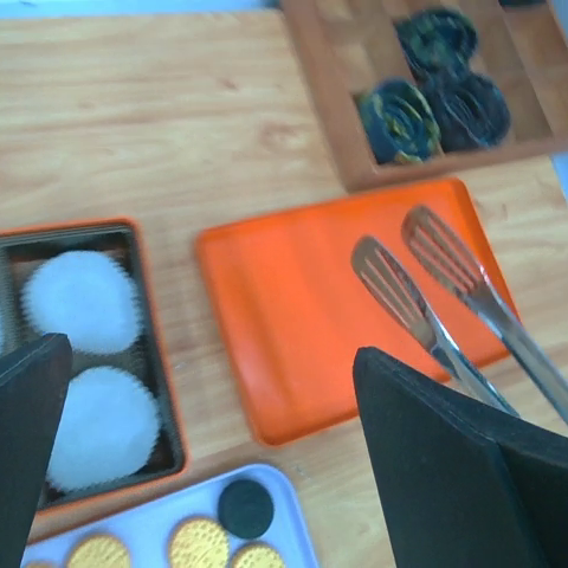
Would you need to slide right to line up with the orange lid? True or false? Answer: True
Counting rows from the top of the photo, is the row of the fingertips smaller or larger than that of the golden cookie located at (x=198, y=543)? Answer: Smaller
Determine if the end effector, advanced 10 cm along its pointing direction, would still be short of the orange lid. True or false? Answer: True
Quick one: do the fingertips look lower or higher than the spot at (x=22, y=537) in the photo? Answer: Higher
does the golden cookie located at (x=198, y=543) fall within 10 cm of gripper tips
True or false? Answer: False
